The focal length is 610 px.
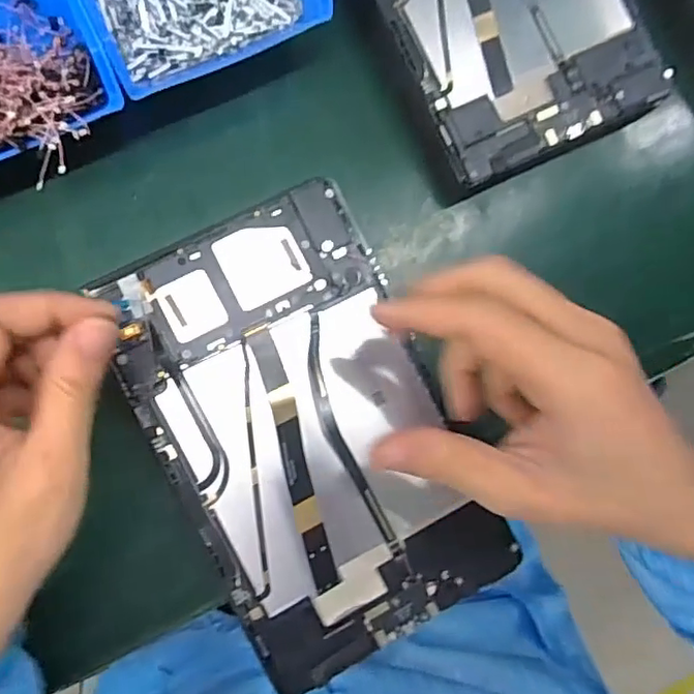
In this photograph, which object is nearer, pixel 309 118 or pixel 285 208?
pixel 285 208

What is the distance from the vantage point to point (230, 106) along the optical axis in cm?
36.2

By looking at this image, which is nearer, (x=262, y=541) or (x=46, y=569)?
(x=46, y=569)

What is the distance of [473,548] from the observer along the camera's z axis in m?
0.338

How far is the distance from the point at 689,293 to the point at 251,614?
13.17 inches

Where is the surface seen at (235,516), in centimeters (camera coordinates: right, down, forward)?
(-6.0, 9.0, 32.0)

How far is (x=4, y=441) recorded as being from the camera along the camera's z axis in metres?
0.220

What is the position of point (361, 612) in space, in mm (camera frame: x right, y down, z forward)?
(7, 142, 325)

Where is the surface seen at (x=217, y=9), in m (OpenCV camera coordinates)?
(-0.073, -0.190, 0.345)

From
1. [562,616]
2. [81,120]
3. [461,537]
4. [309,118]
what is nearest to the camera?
[81,120]

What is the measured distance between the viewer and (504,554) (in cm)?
34.0

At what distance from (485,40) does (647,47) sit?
0.099 meters

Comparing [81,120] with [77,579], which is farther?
[77,579]

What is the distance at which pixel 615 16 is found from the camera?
380mm

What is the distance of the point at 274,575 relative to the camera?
0.321m

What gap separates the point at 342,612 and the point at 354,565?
0.082 ft

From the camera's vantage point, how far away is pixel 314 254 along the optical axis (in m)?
0.337

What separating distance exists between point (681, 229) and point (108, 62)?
0.357 m

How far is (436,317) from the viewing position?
241mm

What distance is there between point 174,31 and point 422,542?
317mm

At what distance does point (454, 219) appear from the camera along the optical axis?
38.1 cm

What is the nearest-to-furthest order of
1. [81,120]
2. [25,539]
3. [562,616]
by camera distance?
[25,539], [81,120], [562,616]

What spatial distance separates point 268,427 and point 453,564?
0.414 feet
